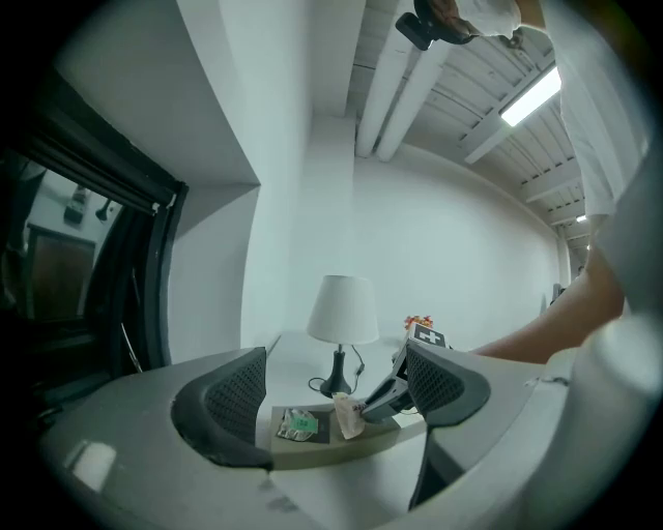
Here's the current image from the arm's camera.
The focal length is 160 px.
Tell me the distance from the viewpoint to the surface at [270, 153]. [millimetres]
approx. 427 mm
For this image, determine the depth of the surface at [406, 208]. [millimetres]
approx. 1307 mm
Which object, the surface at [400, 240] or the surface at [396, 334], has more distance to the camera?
the surface at [400, 240]
